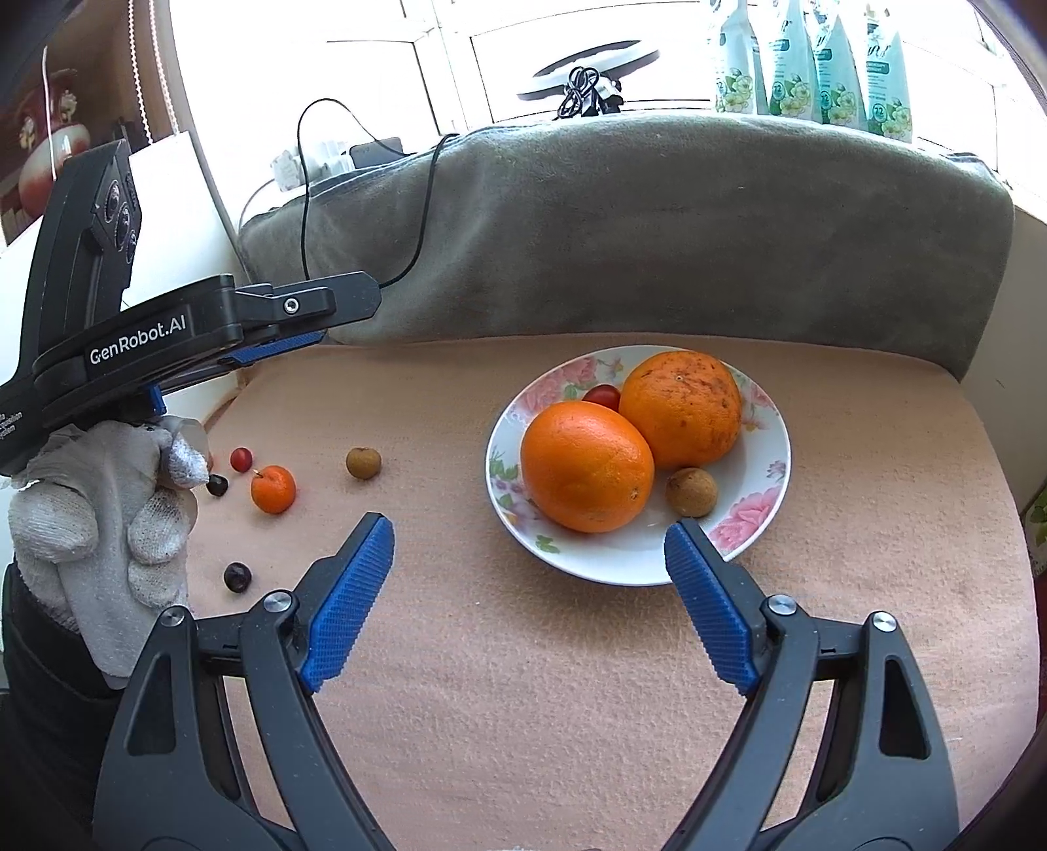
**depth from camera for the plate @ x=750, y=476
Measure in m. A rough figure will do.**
approximately 0.20 m

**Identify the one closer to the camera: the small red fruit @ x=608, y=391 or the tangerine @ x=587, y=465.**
the tangerine

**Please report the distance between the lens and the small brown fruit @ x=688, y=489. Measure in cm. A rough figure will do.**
approximately 19 cm

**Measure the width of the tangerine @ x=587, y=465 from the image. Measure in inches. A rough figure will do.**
approximately 3 in

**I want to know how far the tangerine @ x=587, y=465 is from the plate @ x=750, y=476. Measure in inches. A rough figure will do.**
approximately 4 in

